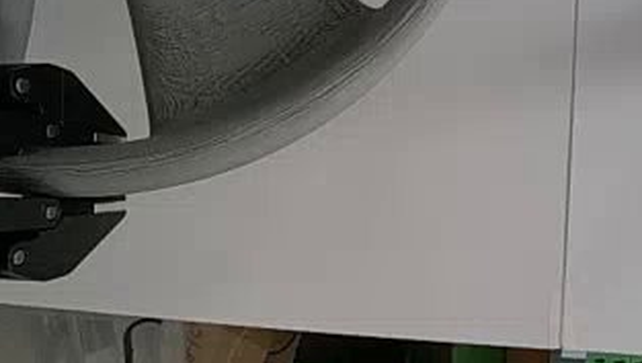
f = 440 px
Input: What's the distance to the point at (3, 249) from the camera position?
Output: About 107 mm
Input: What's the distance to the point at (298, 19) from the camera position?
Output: About 147 mm
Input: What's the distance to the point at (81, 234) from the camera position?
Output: About 126 mm
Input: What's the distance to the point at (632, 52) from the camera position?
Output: About 360 mm
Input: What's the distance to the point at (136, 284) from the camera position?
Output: About 435 mm
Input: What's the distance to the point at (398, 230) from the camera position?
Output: About 396 mm
